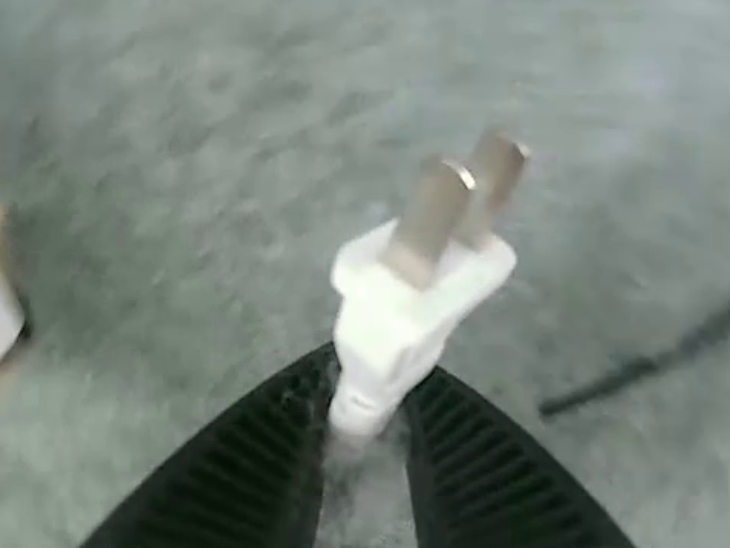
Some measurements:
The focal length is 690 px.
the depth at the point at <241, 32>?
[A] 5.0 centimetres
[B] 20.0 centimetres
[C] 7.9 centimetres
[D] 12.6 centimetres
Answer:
[B]
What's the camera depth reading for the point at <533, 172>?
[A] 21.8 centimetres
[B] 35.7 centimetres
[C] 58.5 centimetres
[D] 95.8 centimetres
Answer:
[A]
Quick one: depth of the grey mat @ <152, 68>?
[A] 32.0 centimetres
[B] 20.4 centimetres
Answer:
[B]
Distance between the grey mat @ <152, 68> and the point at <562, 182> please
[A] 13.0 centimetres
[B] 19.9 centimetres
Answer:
[A]
